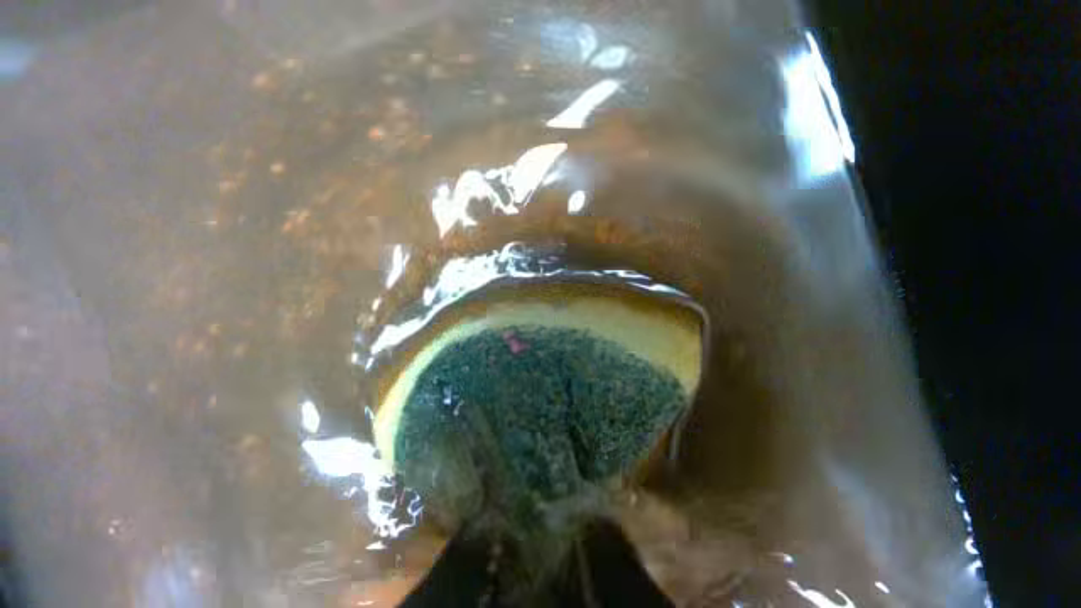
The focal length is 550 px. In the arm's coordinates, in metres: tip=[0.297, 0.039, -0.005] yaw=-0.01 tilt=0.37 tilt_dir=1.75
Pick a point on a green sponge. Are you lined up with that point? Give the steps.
Green sponge: at (541, 397)
Spot straight below the gripper: (536, 492)
Gap right in the image ≈ 0.001 m
Gap up in the image ≈ 0.019 m
Image right, in the arm's axes = (cos(yaw), sin(yaw)) = (cos(-0.01), sin(-0.01)) = (1.000, -0.010)
Image up, in the arm's axes = (-sin(yaw), cos(yaw)) = (0.010, 1.000)
Move = gap right × image right + gap up × image up = 0.001 × (1.000, -0.010) + 0.019 × (0.010, 1.000) = (0.001, 0.019) m
Goal = tip + move = (0.297, 0.039) + (0.001, 0.019) = (0.298, 0.058) m
Distance to move = √(0.001² + 0.019²) = 0.019 m
Lined up (within 0.02 m)? 0.019 < 0.02, so yes
